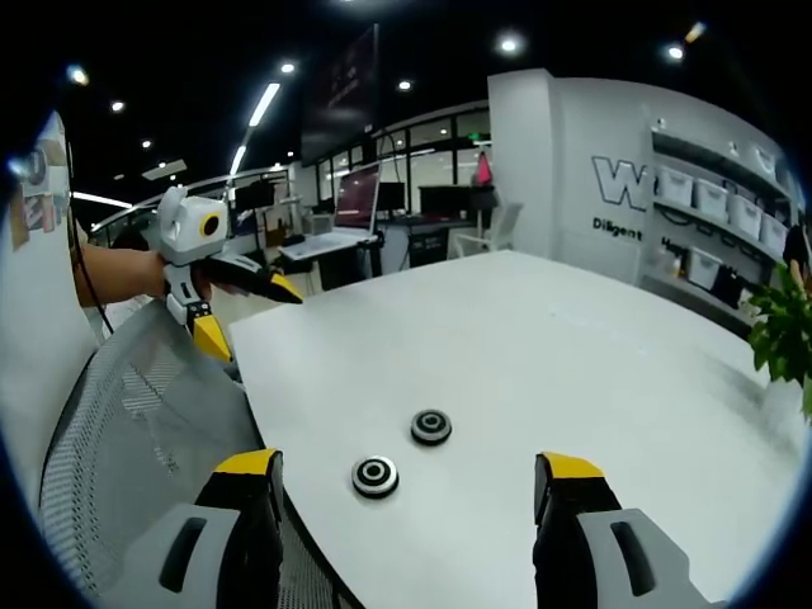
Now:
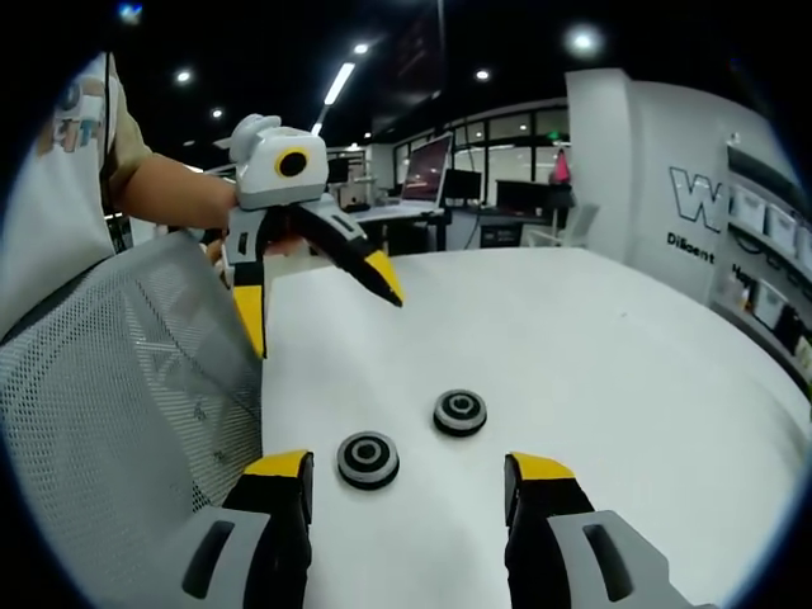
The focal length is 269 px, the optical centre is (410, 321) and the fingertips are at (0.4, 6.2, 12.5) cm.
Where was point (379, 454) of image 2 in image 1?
[383, 471]
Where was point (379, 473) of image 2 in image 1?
[385, 485]
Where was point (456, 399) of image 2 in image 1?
[426, 417]
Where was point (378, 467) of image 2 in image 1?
[384, 481]
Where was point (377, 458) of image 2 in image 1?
[382, 474]
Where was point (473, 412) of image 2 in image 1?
[441, 426]
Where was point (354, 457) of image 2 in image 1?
[365, 475]
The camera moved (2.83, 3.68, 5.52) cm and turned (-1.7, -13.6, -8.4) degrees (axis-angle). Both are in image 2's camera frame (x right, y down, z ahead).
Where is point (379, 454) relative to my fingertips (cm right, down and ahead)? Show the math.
In image 1: (383, 471)
Lens distortion: too large to triangulate
Depth ≈ 16.3 cm
Right of the camera ≈ -2.0 cm
Down from the camera ≈ 8.9 cm
From the fingertips = (right, down, depth) - fingertips = (-2.0, 8.9, 16.3) - (0.4, 6.2, 12.5) = (-2.4, 2.7, 3.8) cm
Is that point where the fingertips would close? no
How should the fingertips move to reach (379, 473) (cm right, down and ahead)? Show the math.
In image 1: (385, 485)
Lens distortion: too large to triangulate
Depth ≈ 15.2 cm
Right of the camera ≈ -2.0 cm
Down from the camera ≈ 9.8 cm
From the fingertips = (right, down, depth) - fingertips = (-2.0, 9.8, 15.2) - (0.4, 6.2, 12.5) = (-2.4, 3.6, 2.7) cm
Is that point where the fingertips would close? no
